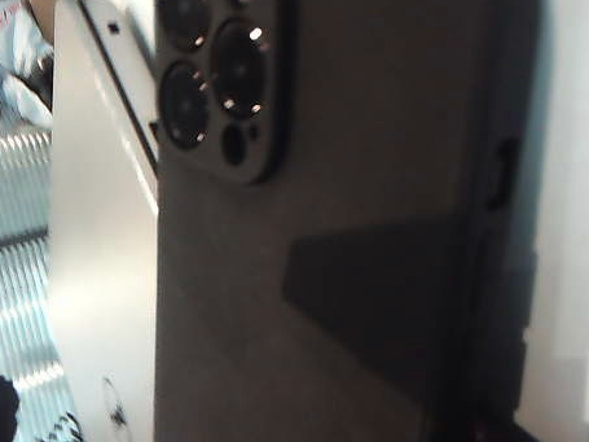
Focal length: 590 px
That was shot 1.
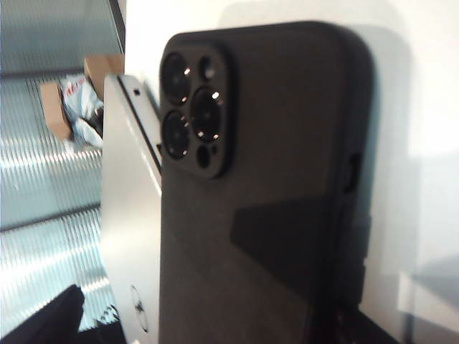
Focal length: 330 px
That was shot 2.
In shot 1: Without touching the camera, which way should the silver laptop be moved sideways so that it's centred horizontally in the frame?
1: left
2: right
2
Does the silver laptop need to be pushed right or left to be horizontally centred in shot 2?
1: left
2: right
2
